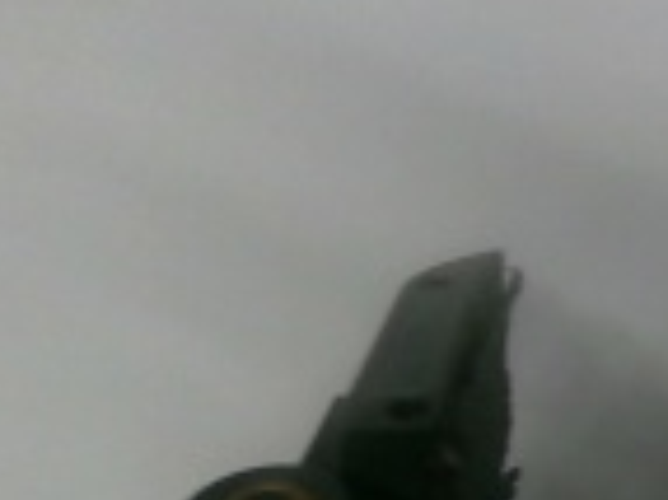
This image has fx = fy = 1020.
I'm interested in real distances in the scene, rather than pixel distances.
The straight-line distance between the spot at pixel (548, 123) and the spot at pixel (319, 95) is 3.2 cm.
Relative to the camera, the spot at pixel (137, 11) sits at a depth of 15.7 cm.
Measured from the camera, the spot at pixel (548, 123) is 13.5 cm away.
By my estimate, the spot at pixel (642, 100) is 13.4 cm from the camera.
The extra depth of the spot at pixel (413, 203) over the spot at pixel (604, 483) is 2.2 cm.
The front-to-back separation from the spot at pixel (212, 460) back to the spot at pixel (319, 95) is 2.1 cm.
